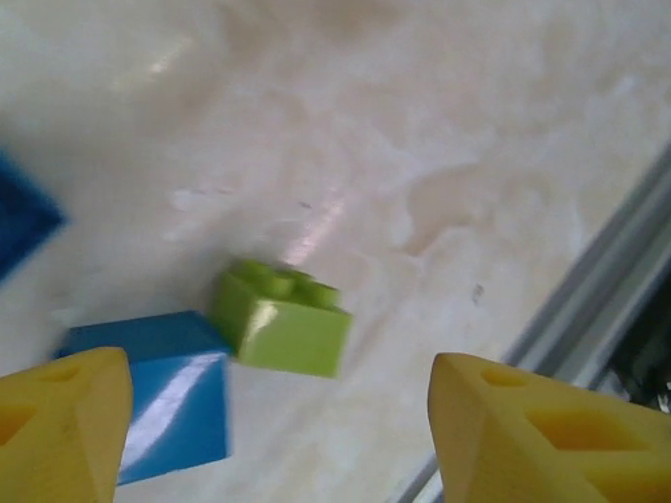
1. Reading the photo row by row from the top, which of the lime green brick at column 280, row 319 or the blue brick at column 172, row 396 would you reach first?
The lime green brick.
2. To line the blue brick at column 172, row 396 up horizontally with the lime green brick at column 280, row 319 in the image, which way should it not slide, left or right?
Left.
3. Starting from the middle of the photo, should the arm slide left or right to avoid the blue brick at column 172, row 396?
Right.
